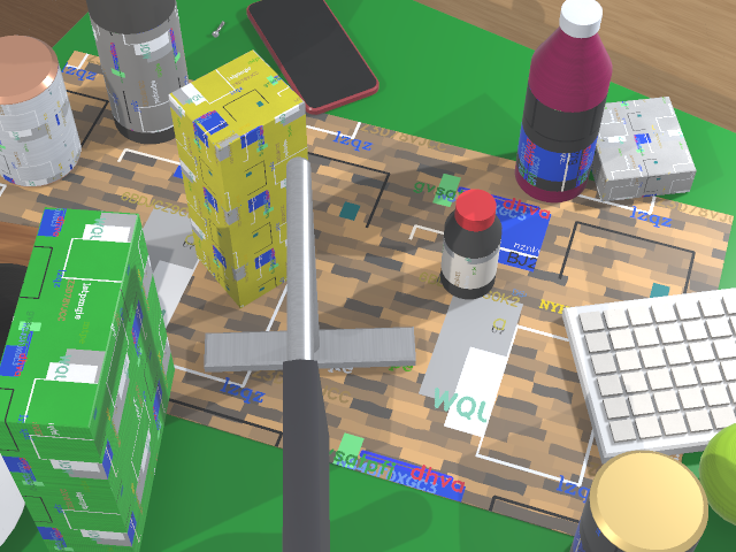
- I'd like the distance from the camera to the box @ (239, 170). [inches]
- 35.4 inches
- Estimate how far from the lens the can @ (35, 115) is. [inches]
- 40.4 inches
- What distance separates the bottle @ (564, 106) from the camera (inches)?
- 39.1 inches
- Estimate the distance between the camera and the surface at (350, 81). [inches]
- 45.5 inches
